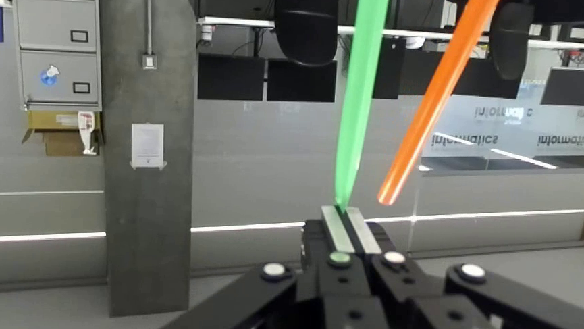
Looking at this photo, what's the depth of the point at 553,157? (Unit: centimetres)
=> 497.8 centimetres
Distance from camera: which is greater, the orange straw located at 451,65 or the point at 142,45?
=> The point at 142,45
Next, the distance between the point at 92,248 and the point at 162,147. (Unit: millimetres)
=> 1081 millimetres
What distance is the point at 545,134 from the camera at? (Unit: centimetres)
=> 487.3 centimetres
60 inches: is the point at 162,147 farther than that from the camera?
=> Yes
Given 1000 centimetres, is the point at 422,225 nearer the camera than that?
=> Yes
